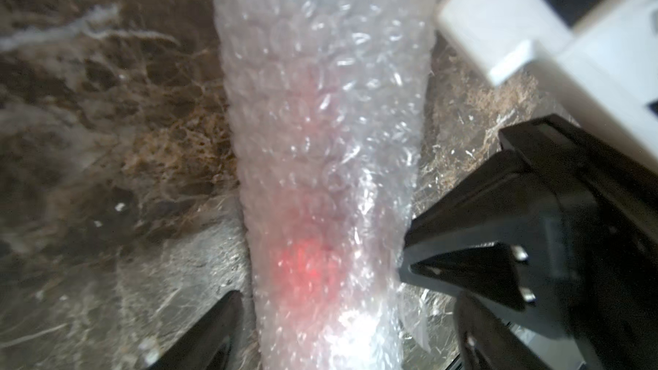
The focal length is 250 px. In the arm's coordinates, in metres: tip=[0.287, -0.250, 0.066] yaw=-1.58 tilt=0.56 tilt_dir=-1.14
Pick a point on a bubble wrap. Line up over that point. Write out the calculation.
Bubble wrap: at (323, 13)
Where the gripper would land: (333, 282)
Gap right in the picture ~ -0.004 m
Gap up in the picture ~ 0.096 m
Picture right, in the arm's axes = (cos(yaw), sin(yaw)) = (cos(-1.58), sin(-1.58)) = (-0.009, -1.000)
Picture up, in the arm's axes = (-sin(yaw), cos(yaw)) = (1.000, -0.009)
Move = gap right * picture right + gap up * picture up = -0.004 * (-0.009, -1.000) + 0.096 * (1.000, -0.009) = (0.096, 0.003) m
Target = tip + move = (0.287, -0.250) + (0.096, 0.003) = (0.383, -0.247) m
Distance to move = sqrt(0.096**2 + 0.003**2) = 0.096 m
Lined up already (within 0.02 m)? 0.096 >= 0.02, so no
